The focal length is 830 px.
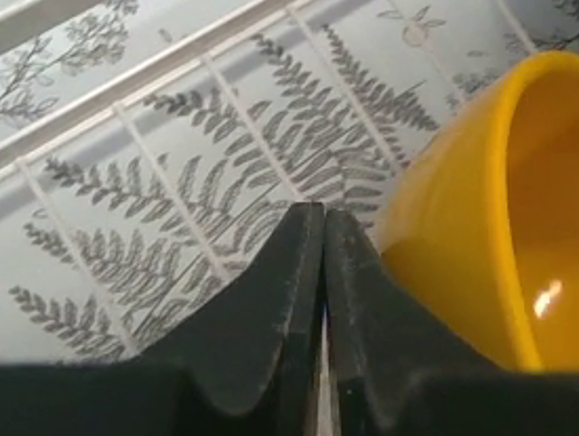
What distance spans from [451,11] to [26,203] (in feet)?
0.487

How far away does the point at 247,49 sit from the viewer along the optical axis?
0.847ft

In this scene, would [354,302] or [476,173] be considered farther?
[476,173]

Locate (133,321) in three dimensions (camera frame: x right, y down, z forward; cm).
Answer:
(-4.3, 2.8, 23.9)

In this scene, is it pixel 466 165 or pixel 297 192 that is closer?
pixel 466 165

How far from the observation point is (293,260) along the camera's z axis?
11.5 centimetres

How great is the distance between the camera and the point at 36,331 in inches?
9.24

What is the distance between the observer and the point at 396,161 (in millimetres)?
259

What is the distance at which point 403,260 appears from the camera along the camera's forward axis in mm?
144

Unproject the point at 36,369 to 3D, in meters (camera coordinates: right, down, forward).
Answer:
(-0.010, 0.006, 0.036)

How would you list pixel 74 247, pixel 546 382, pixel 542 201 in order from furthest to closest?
pixel 74 247
pixel 542 201
pixel 546 382

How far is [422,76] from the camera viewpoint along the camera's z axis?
0.266 metres

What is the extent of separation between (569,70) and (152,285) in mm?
134

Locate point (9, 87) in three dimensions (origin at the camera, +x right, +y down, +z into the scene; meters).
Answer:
(-0.083, -0.039, 0.245)

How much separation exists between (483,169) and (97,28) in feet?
0.534

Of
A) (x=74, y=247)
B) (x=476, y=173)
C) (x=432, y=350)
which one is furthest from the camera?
(x=74, y=247)

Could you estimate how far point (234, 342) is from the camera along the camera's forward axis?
0.088 m

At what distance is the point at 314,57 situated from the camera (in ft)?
0.857

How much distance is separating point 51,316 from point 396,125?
11.8 centimetres

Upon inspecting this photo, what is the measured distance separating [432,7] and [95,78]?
0.112 m

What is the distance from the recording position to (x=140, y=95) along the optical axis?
0.249 meters

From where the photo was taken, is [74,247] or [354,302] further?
[74,247]
